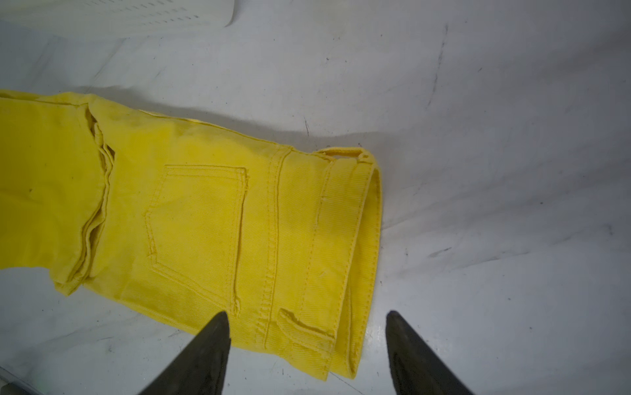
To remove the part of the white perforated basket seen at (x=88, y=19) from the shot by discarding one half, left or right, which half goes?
Left.
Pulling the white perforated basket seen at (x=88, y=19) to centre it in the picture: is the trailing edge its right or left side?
Left.
